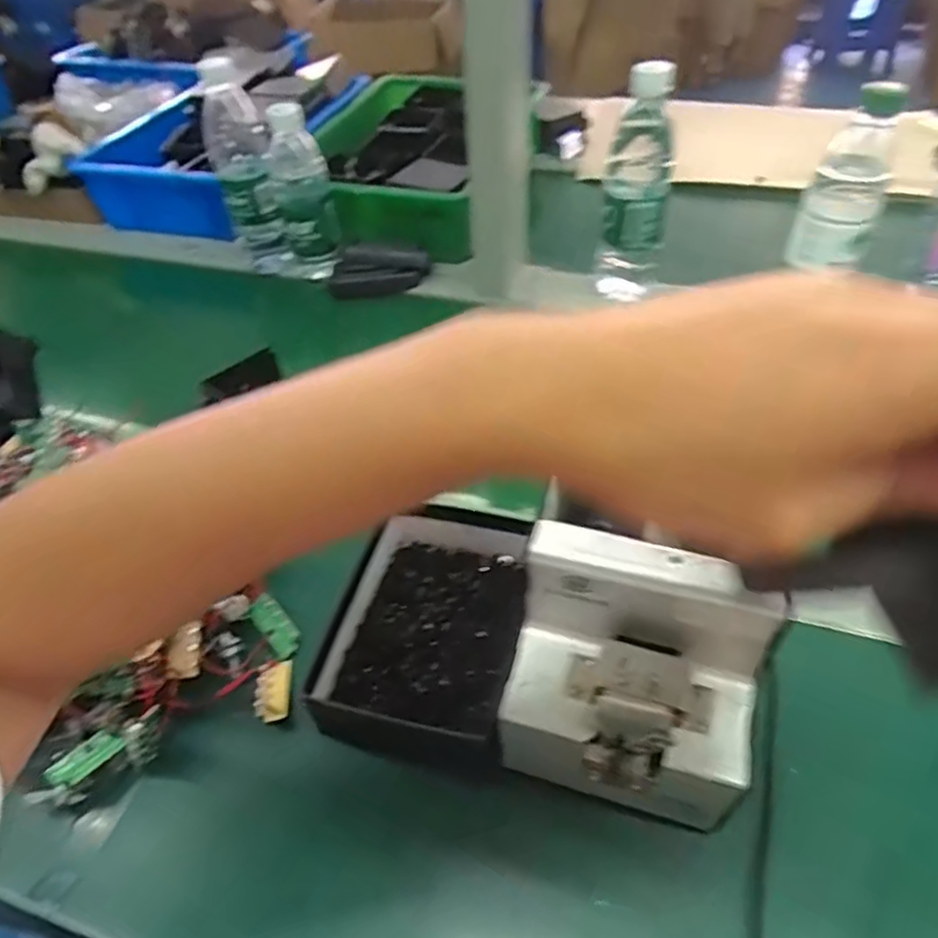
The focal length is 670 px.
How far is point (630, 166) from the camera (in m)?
0.636
